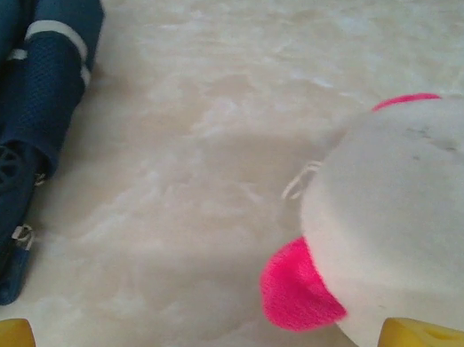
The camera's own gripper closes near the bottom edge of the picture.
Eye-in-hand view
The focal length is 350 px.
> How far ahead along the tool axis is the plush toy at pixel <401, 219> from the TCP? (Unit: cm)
3.5 centimetres.
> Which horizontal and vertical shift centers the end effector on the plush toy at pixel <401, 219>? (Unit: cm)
Right 6.6 centimetres; up 1.7 centimetres.
